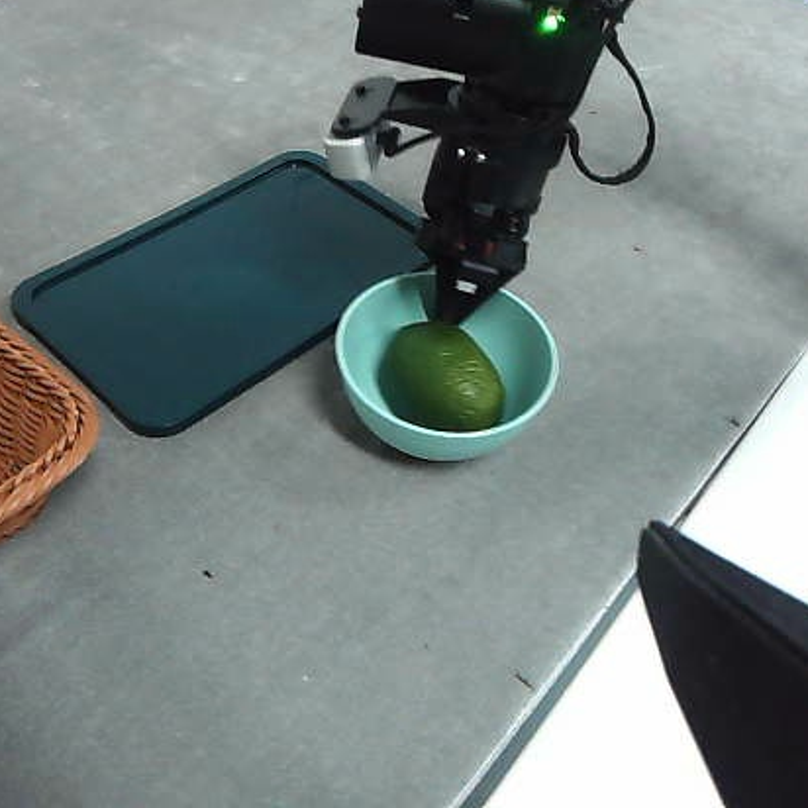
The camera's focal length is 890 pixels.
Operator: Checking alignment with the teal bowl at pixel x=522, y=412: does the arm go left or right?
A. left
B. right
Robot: B.
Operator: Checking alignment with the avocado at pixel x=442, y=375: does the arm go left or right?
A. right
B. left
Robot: A.
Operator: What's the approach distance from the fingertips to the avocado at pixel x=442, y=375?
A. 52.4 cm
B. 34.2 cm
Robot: B.
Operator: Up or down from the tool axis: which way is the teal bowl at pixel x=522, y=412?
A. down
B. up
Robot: A.
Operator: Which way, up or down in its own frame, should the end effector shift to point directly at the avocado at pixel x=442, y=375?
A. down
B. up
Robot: A.
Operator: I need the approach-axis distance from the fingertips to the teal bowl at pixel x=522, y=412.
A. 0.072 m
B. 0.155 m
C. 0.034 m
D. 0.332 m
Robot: D.
